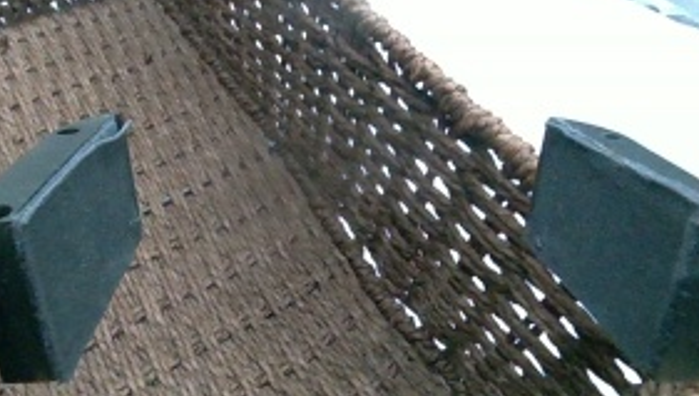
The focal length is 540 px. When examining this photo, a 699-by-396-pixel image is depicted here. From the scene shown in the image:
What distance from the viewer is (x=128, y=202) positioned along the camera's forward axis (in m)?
0.100

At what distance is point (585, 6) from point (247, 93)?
0.976 feet

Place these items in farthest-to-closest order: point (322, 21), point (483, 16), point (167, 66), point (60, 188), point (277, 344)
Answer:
point (483, 16)
point (167, 66)
point (277, 344)
point (322, 21)
point (60, 188)

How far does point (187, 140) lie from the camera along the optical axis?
0.949ft

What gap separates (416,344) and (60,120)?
21.9cm

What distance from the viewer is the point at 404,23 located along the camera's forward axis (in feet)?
1.275

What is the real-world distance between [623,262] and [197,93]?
0.268 metres

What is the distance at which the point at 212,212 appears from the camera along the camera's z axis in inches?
10.41

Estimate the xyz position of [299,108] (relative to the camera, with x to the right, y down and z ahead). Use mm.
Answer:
(-24, -42, 254)

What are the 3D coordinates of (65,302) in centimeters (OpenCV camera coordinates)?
(-4.2, 1.6, 7.6)

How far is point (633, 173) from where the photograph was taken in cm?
8.7

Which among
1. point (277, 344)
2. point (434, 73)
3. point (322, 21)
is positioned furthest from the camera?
point (277, 344)

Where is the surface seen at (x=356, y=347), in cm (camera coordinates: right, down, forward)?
(0.3, 6.5, 23.5)

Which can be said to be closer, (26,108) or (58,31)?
(26,108)

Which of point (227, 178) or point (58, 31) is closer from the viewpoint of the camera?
point (227, 178)

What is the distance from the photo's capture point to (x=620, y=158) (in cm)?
9.0

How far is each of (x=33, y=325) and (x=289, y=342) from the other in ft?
0.549

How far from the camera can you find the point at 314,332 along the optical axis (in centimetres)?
23.6

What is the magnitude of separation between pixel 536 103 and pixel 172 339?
266 millimetres

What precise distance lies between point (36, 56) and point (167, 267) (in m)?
0.170

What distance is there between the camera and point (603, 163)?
93 mm

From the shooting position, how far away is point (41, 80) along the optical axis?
0.297 metres

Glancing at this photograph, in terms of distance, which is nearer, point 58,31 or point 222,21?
point 222,21
